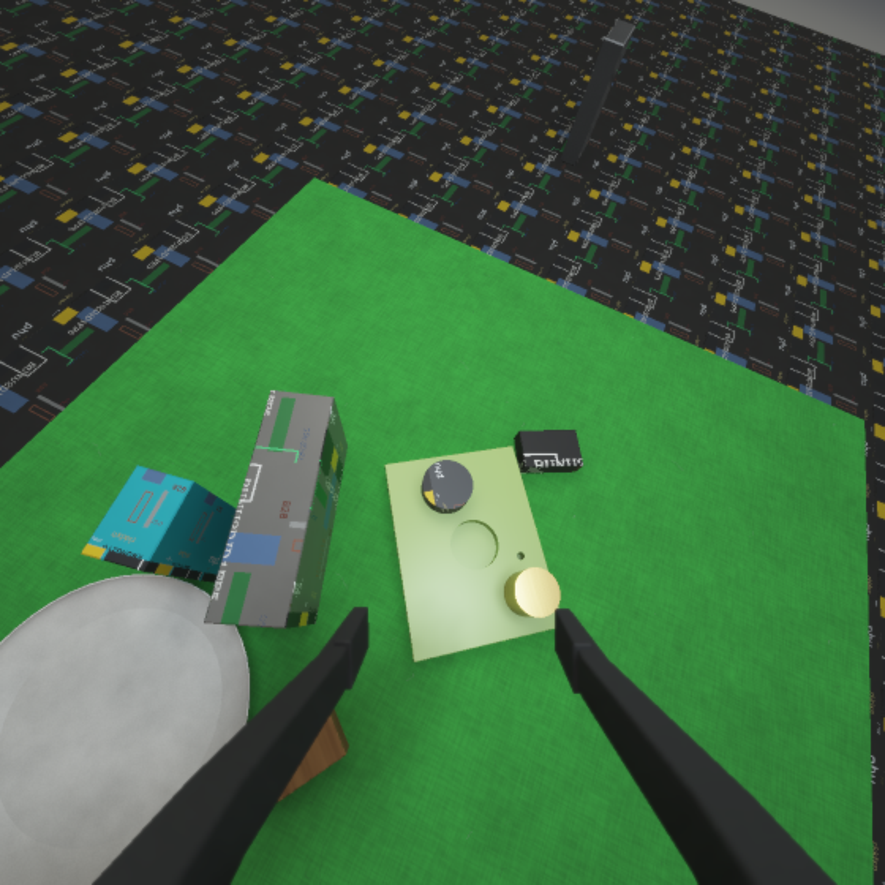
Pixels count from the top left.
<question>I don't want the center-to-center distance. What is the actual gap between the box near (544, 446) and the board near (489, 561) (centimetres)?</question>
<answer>0.5</answer>
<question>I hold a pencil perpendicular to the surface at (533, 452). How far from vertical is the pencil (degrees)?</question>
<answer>0</answer>
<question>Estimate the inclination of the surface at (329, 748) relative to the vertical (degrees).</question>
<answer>90</answer>
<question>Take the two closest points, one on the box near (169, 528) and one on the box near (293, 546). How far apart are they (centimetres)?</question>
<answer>2.0</answer>
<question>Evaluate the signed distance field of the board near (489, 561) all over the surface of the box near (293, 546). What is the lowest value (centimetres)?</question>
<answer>3.8</answer>
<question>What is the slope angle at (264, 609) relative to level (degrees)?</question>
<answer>0</answer>
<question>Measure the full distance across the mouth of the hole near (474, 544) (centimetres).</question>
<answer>4.2</answer>
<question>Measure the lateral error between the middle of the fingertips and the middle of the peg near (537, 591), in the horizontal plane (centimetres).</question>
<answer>8.4</answer>
